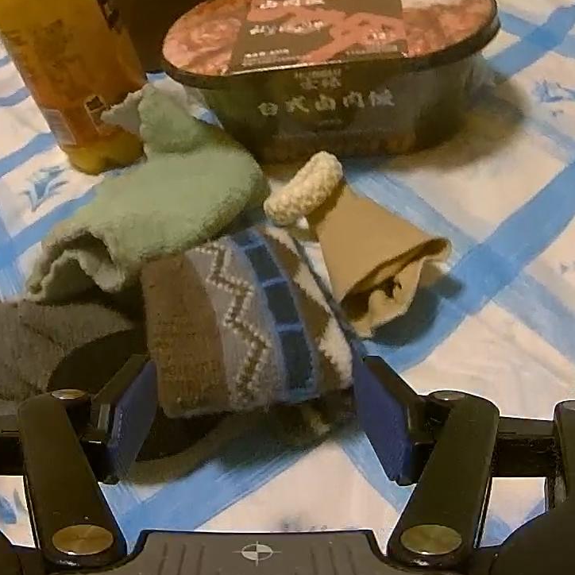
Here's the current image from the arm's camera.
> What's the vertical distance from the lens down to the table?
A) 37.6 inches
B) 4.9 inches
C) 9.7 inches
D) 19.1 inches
C
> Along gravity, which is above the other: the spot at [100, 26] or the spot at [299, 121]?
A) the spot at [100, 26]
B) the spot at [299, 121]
A
